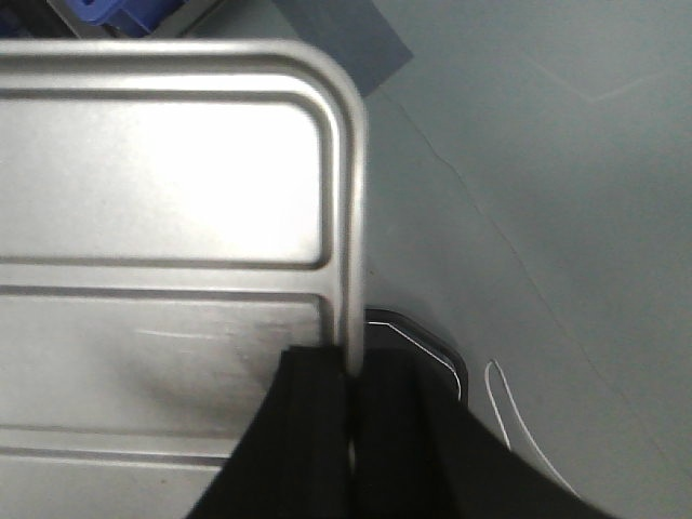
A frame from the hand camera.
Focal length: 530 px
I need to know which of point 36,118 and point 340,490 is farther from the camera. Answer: Point 36,118.
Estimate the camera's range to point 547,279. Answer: Roughly 91.3 centimetres.
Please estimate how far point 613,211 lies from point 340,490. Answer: Roughly 94.8 centimetres.
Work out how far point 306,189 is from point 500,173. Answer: Roughly 86.0 centimetres.
